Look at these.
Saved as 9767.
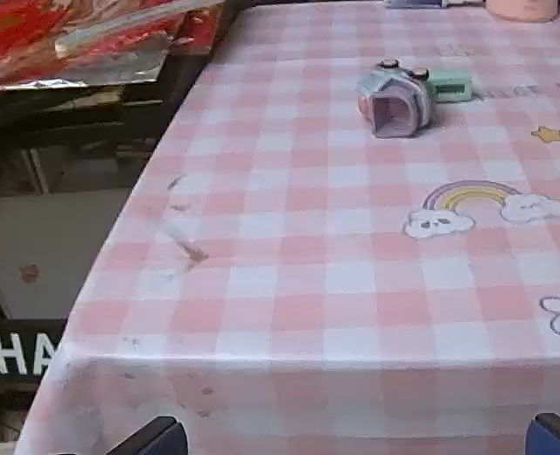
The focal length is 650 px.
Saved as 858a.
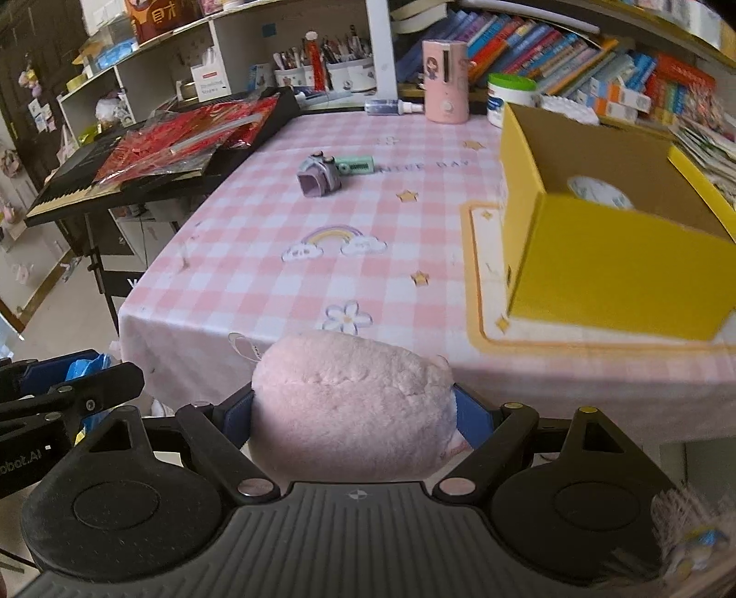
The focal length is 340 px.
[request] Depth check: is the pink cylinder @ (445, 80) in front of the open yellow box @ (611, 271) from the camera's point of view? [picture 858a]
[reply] no
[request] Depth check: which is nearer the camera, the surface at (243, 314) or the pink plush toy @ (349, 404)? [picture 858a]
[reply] the pink plush toy @ (349, 404)
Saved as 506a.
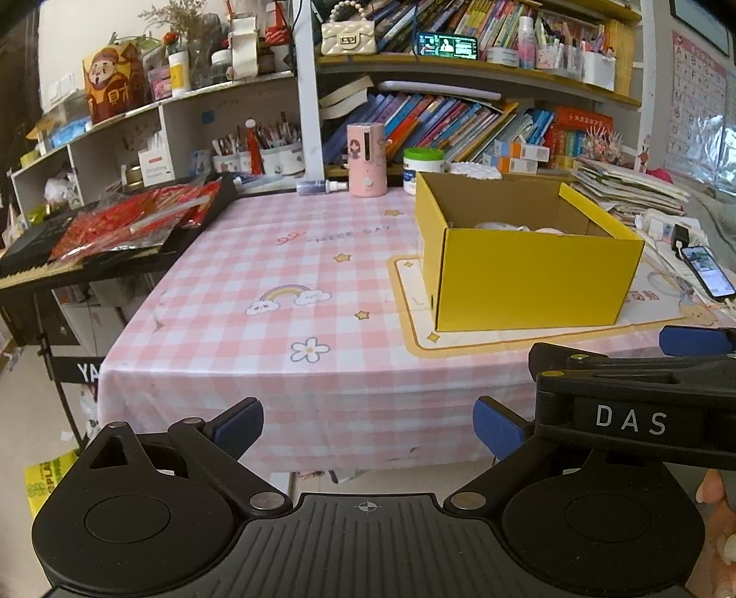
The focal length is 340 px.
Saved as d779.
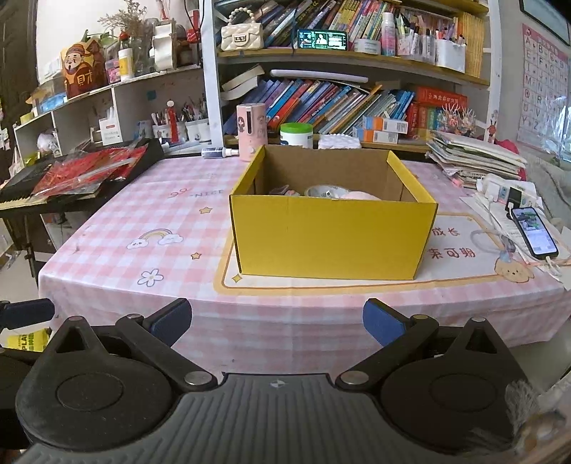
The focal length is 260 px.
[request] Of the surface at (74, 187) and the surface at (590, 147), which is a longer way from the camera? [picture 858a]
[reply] the surface at (74, 187)
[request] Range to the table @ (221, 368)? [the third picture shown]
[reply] 32.4 cm
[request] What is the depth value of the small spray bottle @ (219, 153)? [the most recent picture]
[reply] 77.2 cm
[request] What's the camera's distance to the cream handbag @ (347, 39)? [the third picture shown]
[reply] 57.3 cm
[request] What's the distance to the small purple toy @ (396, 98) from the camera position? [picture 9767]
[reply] 45.2 cm
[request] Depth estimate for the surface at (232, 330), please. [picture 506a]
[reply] 37.1 cm
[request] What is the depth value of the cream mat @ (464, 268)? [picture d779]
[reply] 34.1 cm
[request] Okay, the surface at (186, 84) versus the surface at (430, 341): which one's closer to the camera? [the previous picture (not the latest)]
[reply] the surface at (430, 341)
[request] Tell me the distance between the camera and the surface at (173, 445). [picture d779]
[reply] 3.4 cm
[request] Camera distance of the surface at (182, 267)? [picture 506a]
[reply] 50.5 cm
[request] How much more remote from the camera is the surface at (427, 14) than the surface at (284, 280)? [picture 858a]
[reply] 17.2 cm
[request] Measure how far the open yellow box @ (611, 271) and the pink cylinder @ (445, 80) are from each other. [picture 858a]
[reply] 48.1 cm
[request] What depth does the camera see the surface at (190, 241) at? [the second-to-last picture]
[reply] 57.9 cm
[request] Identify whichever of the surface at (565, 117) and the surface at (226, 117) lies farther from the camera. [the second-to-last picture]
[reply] the surface at (226, 117)
